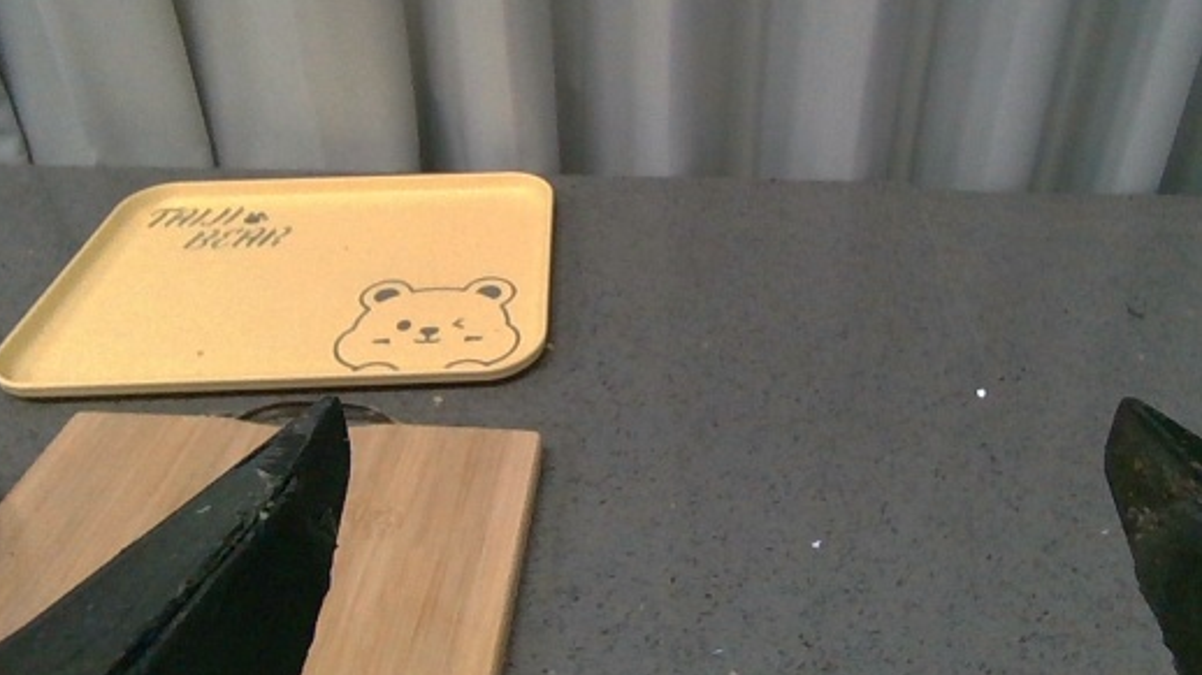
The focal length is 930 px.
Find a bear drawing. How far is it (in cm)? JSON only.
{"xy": [411, 330], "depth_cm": 55.3}
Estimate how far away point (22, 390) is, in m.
0.50
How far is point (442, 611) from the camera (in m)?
0.36
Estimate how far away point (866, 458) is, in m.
0.46
